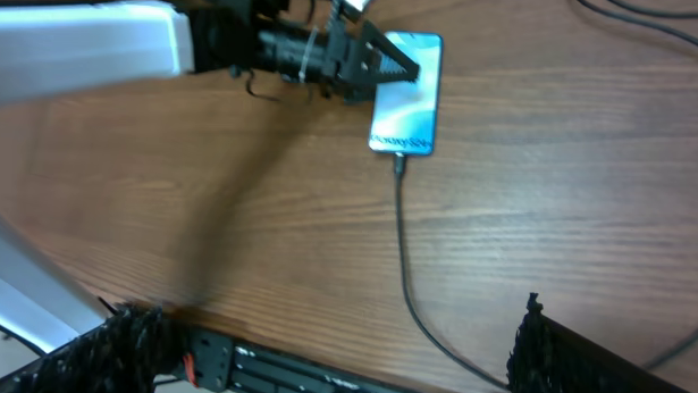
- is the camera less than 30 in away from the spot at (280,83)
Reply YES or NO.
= YES
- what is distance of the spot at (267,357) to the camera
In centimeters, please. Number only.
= 45.7
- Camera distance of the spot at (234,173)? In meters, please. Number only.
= 0.556
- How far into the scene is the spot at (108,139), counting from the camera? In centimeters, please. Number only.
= 69.7
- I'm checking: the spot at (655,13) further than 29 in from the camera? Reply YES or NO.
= NO
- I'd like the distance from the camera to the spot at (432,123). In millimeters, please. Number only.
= 444
